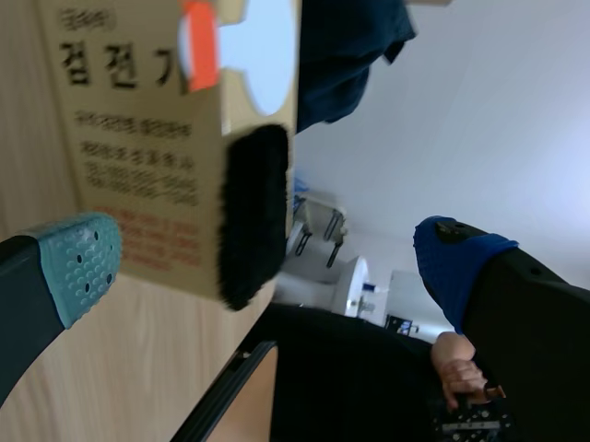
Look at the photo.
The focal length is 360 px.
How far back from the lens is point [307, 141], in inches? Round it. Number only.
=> 71
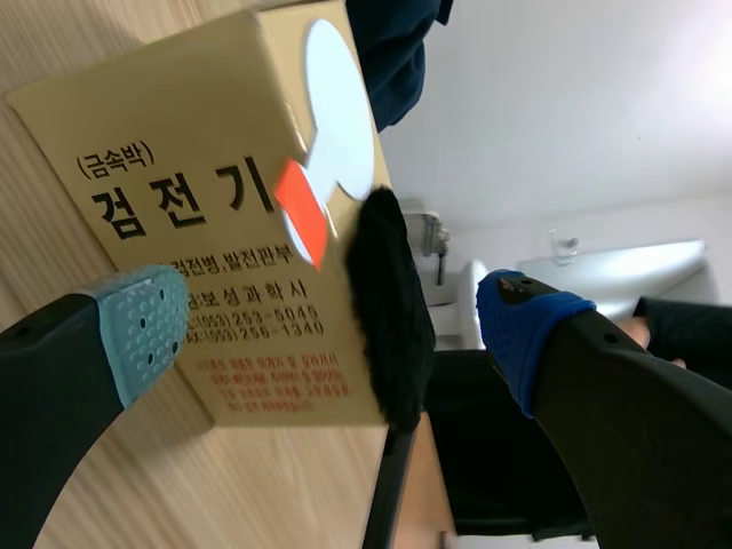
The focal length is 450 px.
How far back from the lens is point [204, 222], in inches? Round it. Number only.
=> 6
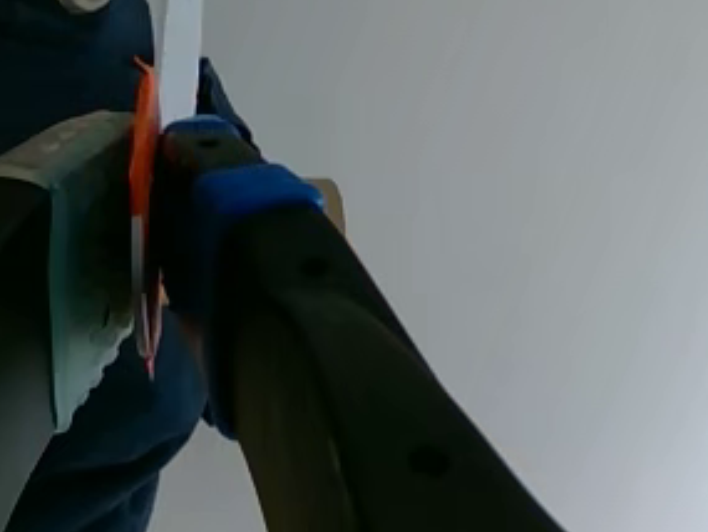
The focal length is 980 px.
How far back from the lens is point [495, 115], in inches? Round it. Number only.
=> 43
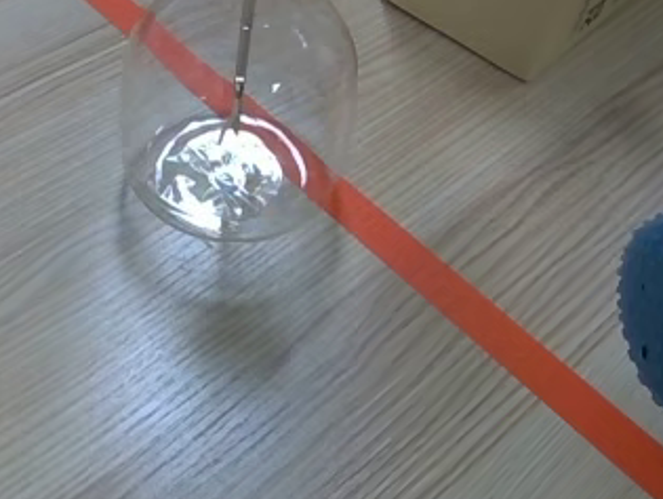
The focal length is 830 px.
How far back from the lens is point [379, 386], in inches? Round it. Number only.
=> 12
